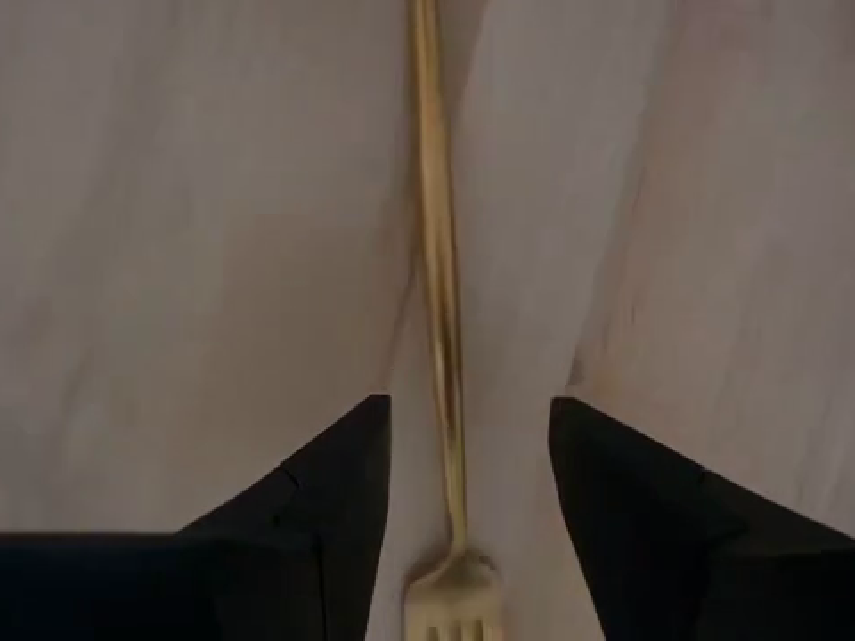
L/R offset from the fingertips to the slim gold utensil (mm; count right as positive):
-4
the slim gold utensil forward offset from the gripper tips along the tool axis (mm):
19
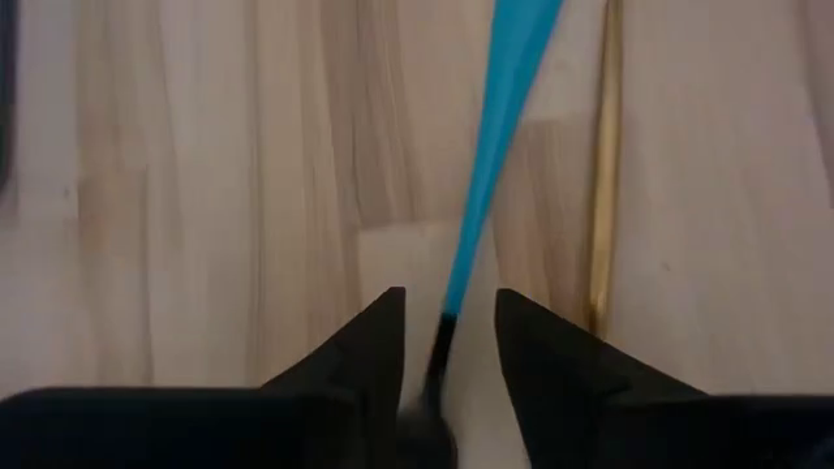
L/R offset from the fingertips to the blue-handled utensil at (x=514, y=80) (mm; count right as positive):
18
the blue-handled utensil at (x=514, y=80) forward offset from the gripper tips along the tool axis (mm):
40
